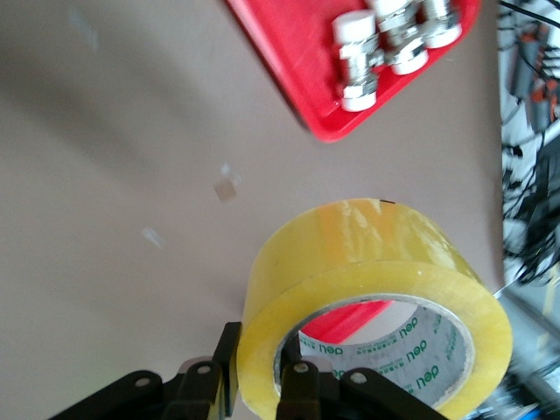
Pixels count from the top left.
The depth of point x=180, y=196 is 430 mm.
The depth of point x=253, y=95 is 395 mm.
The depth of the tape at x=367, y=290 is 115 mm.
The depth of point x=423, y=256 is 115 mm.
The depth of point x=418, y=339 is 172 mm.
The depth of point x=431, y=367 is 158 mm.
Measured in 3D, the distance from the tape at x=367, y=290 to point x=499, y=356 is 67 mm.
